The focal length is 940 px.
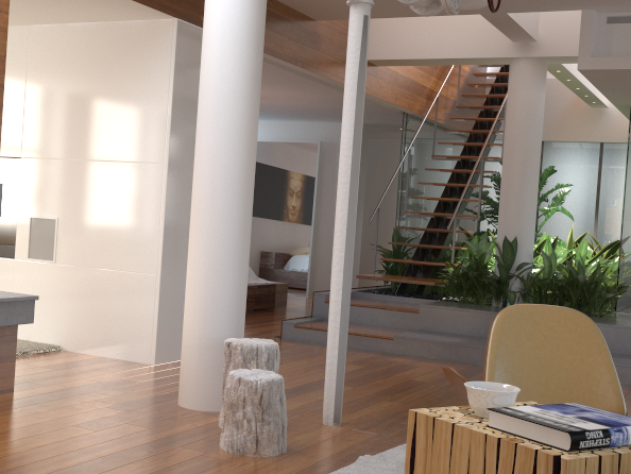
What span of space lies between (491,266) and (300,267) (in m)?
3.76

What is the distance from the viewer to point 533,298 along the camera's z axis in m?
8.26

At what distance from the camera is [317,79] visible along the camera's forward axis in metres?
8.48

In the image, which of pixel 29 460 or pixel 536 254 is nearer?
pixel 29 460

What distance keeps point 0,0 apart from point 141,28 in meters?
1.63

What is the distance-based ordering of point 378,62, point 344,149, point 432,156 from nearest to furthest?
1. point 344,149
2. point 378,62
3. point 432,156

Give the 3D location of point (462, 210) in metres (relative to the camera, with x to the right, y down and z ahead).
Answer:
(1.57, -0.28, 10.17)

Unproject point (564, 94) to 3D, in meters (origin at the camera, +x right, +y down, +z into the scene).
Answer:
(3.24, -1.86, 12.44)

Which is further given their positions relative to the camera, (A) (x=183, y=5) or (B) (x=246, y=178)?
(A) (x=183, y=5)

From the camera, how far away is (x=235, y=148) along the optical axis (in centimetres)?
482

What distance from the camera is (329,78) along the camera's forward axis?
8296 millimetres

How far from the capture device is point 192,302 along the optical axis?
487 cm

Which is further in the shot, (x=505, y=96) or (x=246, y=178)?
(x=505, y=96)

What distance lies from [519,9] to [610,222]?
228 inches

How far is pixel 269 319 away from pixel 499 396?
6954 mm

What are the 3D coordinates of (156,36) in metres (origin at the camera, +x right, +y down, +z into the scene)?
(-1.05, -1.32, 6.17)

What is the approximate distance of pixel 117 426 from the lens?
4.35m

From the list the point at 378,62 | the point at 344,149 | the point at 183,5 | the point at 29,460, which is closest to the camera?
the point at 29,460

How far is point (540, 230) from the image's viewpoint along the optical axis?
1264 cm

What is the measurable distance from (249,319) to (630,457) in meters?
7.14

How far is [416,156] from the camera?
10892mm

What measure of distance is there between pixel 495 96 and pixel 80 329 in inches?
264

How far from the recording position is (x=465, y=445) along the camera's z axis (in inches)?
95.9
